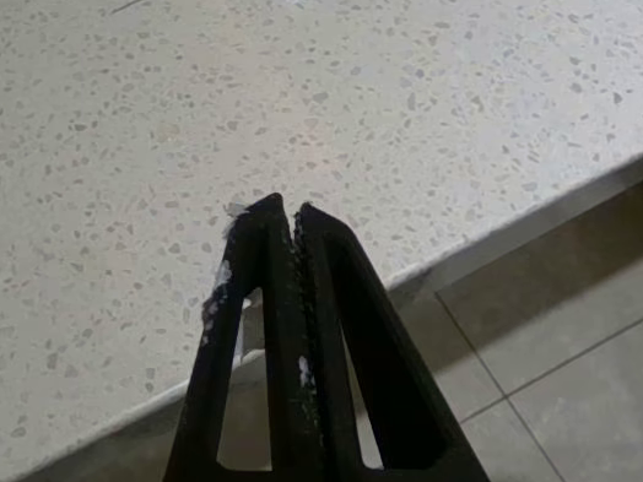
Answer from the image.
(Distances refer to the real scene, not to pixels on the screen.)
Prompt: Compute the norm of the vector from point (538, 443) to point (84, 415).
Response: 97.5 cm

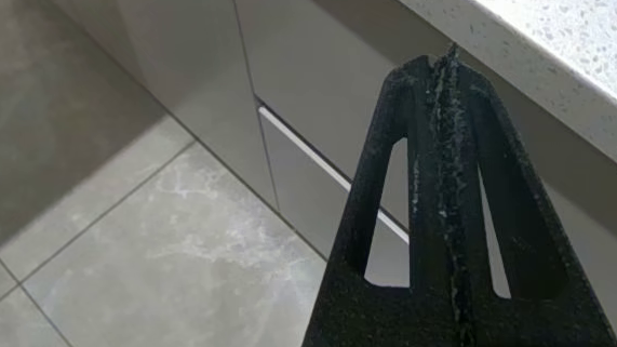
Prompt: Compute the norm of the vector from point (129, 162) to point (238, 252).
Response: 25.4 cm

